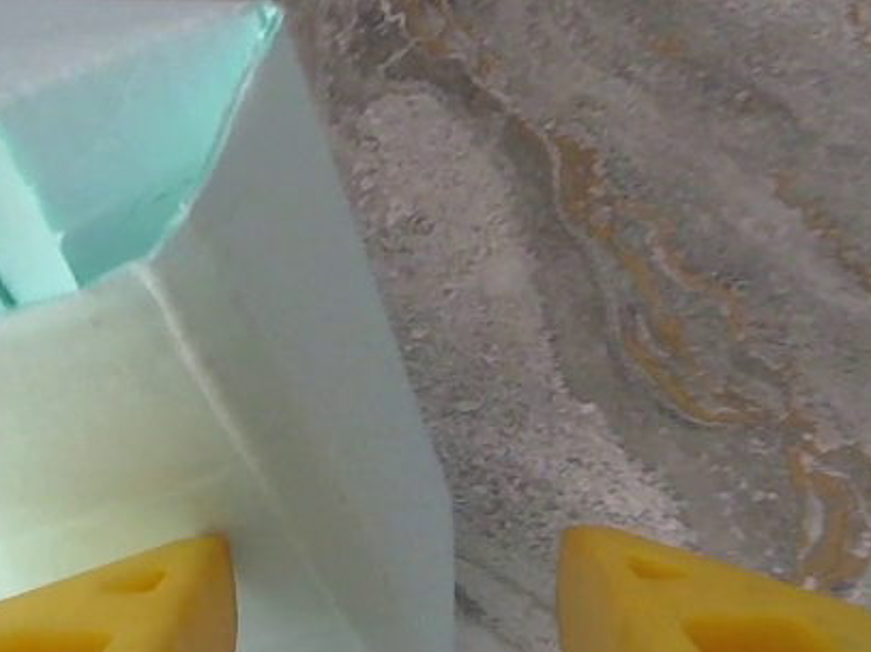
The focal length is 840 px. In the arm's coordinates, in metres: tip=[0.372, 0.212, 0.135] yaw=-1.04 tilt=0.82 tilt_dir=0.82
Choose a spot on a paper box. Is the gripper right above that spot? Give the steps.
Paper box: pixel (123, 350)
Where the gripper would land: (540, 555)
Error right in the image ~ -0.018 m
Error up in the image ~ 0.021 m
Image right, in the arm's axes = (cos(yaw), sin(yaw)) = (cos(-1.04), sin(-1.04)) = (0.506, -0.862)
Image up, in the arm's axes = (-sin(yaw), cos(yaw)) = (0.862, 0.506)
Move = error right * image right + error up * image up = -0.018 * (0.506, -0.862) + 0.021 * (0.862, 0.506) = (0.009, 0.026) m
New position = tip + move = (0.372, 0.212) + (0.009, 0.026) = (0.381, 0.238) m
Distance to move = sqrt(0.009**2 + 0.026**2) = 0.028 m
Lined up (within 0.02 m)? 0.028 >= 0.02, so no
